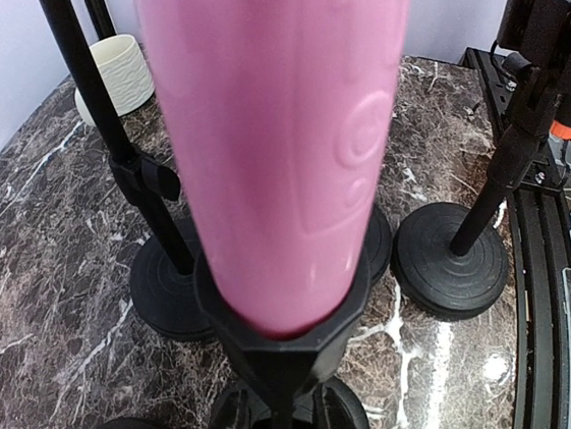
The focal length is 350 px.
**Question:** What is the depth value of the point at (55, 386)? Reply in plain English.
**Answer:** Estimated at 9.1 inches.

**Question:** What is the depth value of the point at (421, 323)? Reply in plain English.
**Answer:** Estimated at 10.0 inches.

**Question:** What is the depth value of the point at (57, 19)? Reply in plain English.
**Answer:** Estimated at 4.0 inches.

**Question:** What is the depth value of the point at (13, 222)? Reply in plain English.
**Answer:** Estimated at 13.3 inches.

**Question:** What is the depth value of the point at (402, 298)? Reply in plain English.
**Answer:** Estimated at 10.5 inches.

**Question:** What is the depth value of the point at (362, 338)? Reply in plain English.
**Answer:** Estimated at 9.9 inches.

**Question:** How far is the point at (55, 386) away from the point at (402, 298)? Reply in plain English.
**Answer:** Roughly 12.1 inches.

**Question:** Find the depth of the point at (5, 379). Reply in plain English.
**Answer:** I'd estimate 9.0 inches.

